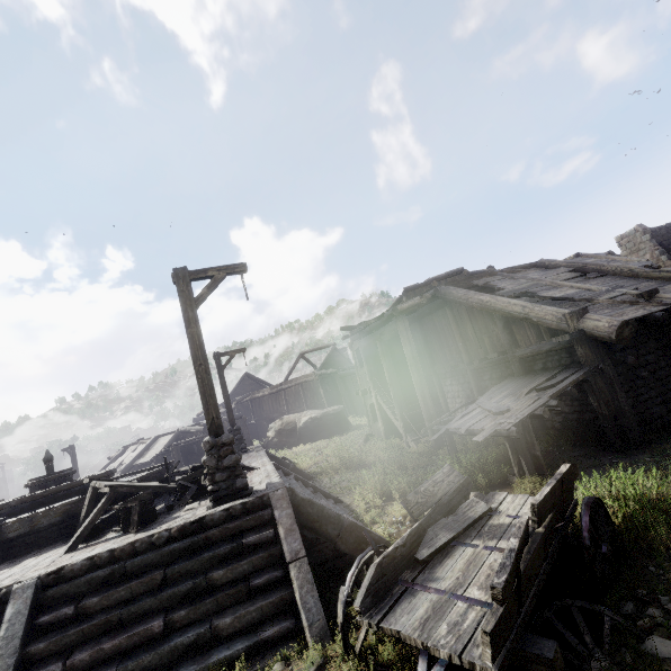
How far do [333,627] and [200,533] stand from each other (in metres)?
2.48

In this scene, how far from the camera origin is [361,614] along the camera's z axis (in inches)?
150

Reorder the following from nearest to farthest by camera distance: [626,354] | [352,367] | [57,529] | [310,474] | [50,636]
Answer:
[50,636] < [57,529] < [626,354] < [310,474] < [352,367]

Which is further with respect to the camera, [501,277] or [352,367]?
[352,367]

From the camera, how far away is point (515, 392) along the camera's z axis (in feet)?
31.2

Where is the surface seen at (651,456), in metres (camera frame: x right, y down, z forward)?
(6.21, 2.39, 7.08)

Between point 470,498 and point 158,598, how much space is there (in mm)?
4808

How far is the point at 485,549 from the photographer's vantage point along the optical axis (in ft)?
14.3

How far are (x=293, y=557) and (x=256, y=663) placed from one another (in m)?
1.20

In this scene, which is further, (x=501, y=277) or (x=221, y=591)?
(x=501, y=277)

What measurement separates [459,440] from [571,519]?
8.37 m

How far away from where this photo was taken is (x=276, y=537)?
19.1 ft

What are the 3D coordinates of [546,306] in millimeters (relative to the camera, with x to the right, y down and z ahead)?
(5733, -762, 9744)

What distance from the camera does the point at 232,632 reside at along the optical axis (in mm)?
4778

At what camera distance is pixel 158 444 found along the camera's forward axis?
90.1 feet

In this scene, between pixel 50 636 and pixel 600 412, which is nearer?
pixel 50 636

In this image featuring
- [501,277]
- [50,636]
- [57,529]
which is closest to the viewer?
[50,636]

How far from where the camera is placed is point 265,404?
39.2m

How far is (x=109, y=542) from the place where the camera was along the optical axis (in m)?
6.48

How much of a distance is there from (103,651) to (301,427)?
21926 millimetres

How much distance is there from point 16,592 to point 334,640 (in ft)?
14.6

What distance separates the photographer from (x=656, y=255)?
23754 millimetres

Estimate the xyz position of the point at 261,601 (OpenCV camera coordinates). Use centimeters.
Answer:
(-101, 367, 499)
